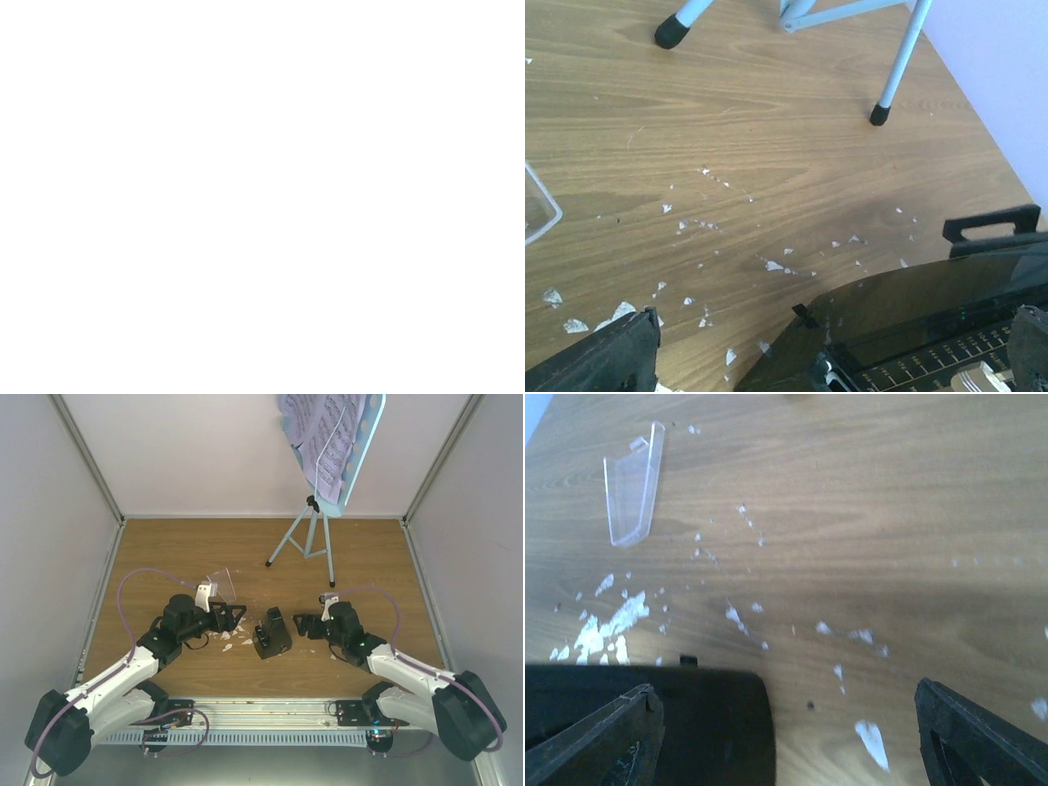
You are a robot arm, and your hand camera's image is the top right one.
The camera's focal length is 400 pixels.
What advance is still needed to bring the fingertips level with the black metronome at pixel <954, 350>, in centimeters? 5.0 centimeters
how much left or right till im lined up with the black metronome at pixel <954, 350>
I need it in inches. Right: 2.0 inches
